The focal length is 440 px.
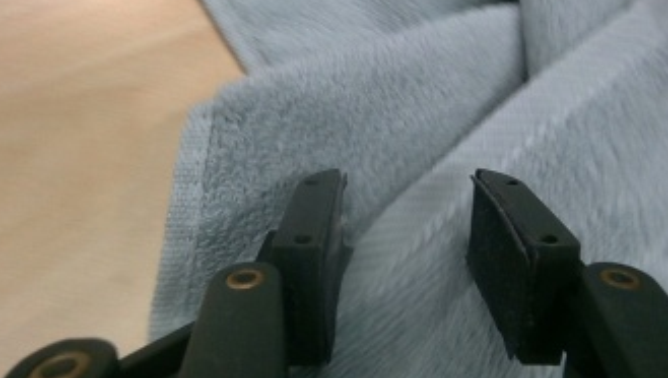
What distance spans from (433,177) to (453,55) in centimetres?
5.5

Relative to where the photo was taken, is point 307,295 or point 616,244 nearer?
point 307,295

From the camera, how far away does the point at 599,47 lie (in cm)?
16.6

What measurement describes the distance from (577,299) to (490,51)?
0.117 m

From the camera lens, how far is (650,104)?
16.5cm

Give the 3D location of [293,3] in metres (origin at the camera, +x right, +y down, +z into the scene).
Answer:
(-0.013, -0.063, 0.149)

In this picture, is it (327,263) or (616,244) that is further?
(616,244)

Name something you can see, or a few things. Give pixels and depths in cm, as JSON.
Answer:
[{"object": "towel", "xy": [587, 88], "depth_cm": 15.6}]

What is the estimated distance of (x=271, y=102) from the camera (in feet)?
0.361

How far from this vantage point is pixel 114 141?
121 mm

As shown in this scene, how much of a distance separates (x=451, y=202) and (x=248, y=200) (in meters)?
0.050

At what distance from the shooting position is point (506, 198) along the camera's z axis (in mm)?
85

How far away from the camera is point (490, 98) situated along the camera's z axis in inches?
6.10

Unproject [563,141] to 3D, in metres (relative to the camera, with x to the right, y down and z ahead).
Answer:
(0.076, -0.016, 0.139)

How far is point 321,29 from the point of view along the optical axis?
147 millimetres

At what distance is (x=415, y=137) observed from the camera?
5.14 inches

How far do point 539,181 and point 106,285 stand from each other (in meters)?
0.119

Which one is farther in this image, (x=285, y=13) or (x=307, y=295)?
(x=285, y=13)
